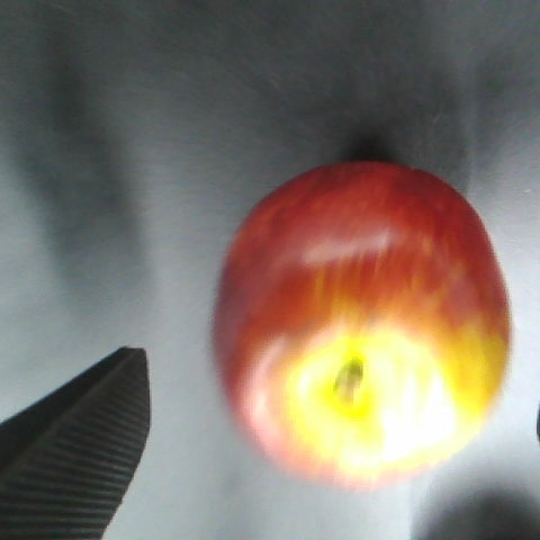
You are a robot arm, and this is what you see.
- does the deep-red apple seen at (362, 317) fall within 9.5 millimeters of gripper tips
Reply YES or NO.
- NO
